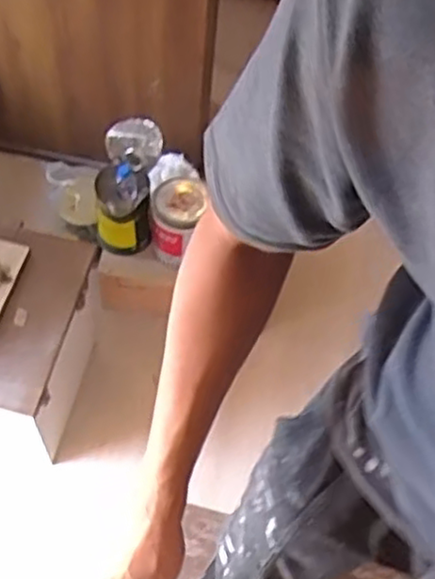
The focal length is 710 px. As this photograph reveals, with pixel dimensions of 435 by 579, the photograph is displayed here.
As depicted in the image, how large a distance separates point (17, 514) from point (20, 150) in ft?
4.081

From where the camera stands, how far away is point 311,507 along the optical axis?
24.83 inches

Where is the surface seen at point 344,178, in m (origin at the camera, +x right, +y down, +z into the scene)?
(0.056, -0.049, 0.331)

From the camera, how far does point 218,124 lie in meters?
0.456

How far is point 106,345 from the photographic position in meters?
1.927

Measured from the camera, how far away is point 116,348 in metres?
1.934

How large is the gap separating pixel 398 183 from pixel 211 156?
0.589 feet

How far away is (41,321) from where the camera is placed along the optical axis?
5.172 ft

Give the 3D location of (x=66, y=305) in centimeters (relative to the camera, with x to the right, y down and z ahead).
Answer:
(-34.9, 4.1, 160.5)

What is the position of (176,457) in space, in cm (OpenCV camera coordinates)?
(-3.3, 13.4, 54.7)

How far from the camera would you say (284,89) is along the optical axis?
32.7cm

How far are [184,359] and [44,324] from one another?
1.105 meters

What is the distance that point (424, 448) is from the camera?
18.46 inches

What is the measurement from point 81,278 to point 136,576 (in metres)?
1.128

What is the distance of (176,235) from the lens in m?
1.828

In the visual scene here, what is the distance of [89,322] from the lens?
74.70 inches

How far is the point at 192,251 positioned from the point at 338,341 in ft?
4.879
